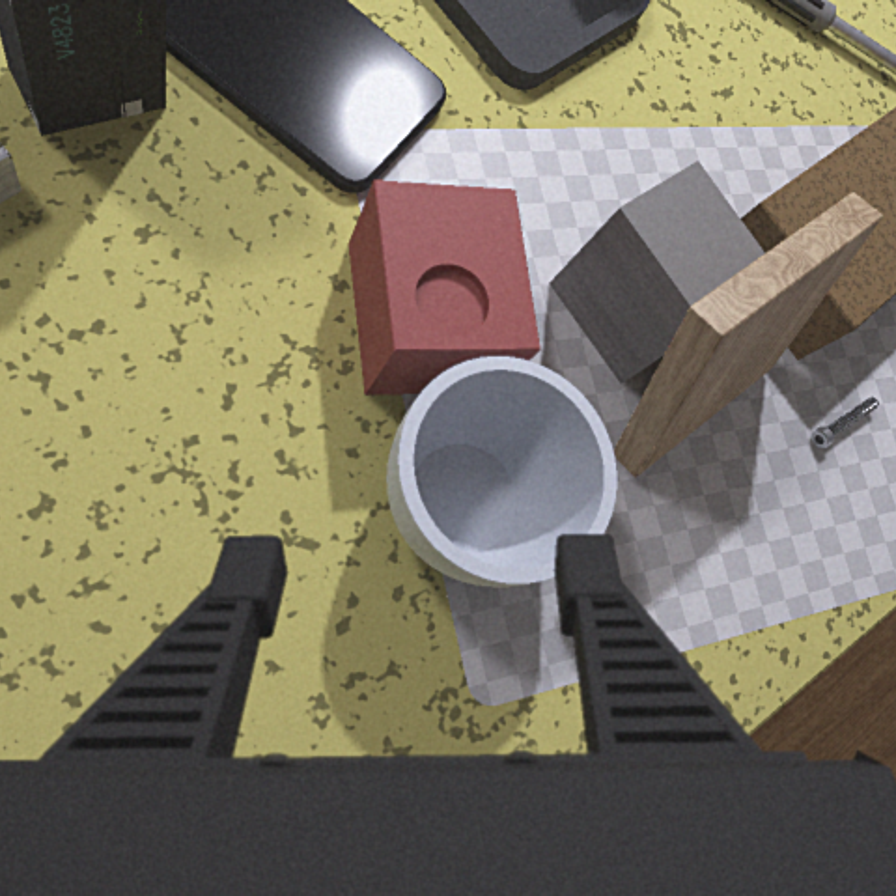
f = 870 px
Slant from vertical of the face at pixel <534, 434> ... 15 deg
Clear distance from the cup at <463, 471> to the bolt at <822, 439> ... 14 cm
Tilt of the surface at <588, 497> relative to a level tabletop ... 87 deg
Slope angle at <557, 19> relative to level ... 0 deg
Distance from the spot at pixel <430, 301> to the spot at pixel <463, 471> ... 7 cm
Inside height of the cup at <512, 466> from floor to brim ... 5 cm
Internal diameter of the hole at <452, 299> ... 3 cm
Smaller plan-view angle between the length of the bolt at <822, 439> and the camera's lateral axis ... 32 deg
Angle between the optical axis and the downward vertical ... 23 deg
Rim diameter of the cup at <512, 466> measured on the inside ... 7 cm
